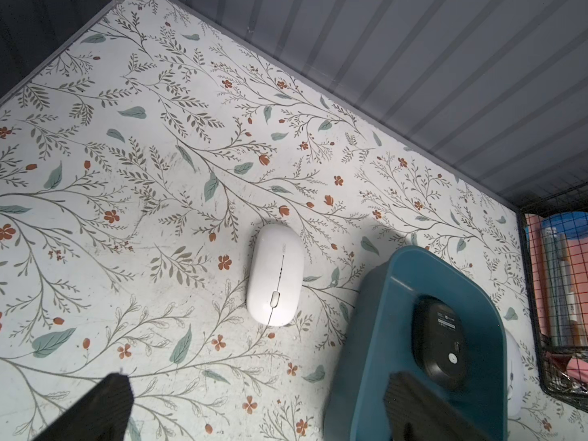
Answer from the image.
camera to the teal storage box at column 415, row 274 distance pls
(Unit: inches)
Close to 13.8 inches.
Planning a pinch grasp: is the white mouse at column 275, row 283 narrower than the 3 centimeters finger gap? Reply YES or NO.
NO
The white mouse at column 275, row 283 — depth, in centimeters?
About 28.8 centimeters.
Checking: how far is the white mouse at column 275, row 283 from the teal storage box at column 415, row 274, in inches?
The distance is about 7.7 inches.
